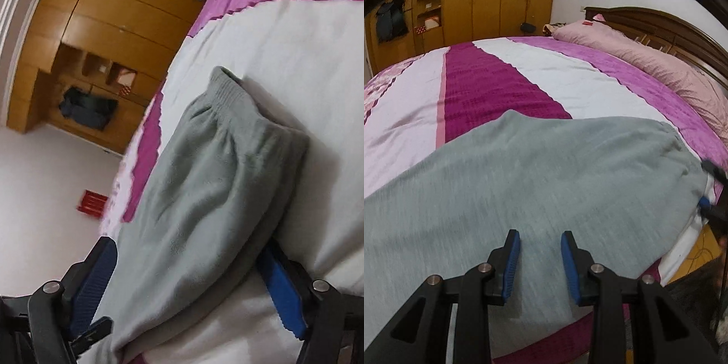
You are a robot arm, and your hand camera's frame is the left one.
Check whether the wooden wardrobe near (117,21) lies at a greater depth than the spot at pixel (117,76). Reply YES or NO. NO
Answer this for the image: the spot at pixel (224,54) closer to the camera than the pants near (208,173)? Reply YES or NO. NO
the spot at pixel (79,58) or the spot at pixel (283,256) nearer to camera Should be the spot at pixel (283,256).
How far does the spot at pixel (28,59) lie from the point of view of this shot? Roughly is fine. That's 93 inches.
